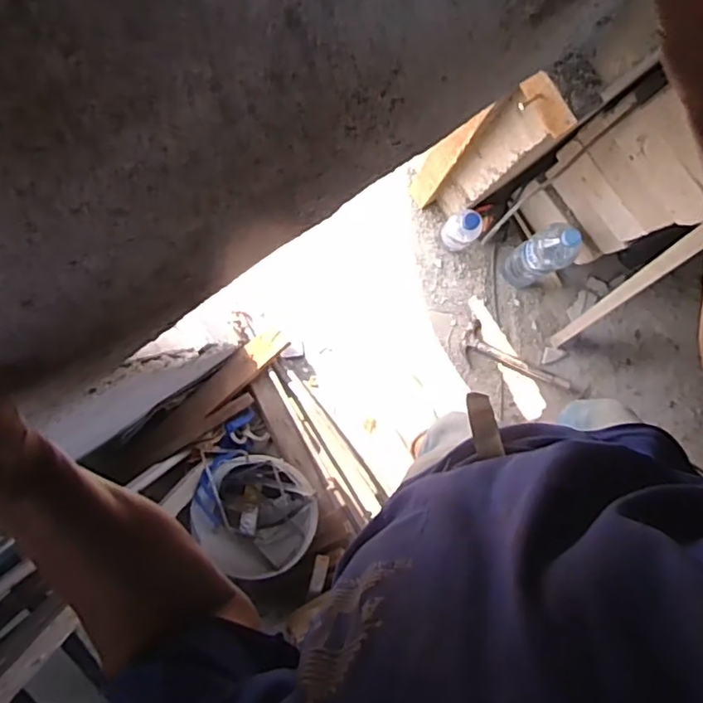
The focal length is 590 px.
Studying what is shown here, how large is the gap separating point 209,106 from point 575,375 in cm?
131.3

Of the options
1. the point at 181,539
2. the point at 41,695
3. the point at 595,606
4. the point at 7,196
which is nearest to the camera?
the point at 7,196

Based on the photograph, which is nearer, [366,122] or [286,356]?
[366,122]

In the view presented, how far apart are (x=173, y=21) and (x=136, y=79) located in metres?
0.02

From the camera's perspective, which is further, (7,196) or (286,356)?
(286,356)

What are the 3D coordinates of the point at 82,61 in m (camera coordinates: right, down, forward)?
(-0.061, -0.065, 0.133)

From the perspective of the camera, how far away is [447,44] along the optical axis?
0.30m

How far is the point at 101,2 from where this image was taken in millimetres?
121

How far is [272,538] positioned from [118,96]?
124.7 cm

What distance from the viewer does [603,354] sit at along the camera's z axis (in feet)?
4.58

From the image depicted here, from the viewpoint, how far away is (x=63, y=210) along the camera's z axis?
0.641 ft

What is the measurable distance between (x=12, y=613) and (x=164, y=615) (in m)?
0.78

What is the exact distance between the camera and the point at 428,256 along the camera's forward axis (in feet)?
4.43

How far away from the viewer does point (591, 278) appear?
4.483 feet

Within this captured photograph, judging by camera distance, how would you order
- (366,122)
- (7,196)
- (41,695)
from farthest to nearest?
(41,695) → (366,122) → (7,196)

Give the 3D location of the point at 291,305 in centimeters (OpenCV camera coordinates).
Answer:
(-13.9, -10.7, 136.7)

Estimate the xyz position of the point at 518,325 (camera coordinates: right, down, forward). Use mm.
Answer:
(387, -60, 1365)

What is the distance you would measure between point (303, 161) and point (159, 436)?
1043 mm

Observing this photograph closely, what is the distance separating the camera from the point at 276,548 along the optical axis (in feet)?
4.17

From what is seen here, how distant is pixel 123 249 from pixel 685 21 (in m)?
0.27

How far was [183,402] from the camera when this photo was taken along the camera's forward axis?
1257 millimetres

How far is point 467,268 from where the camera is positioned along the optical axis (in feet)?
4.45

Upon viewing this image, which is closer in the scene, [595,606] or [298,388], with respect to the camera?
[595,606]
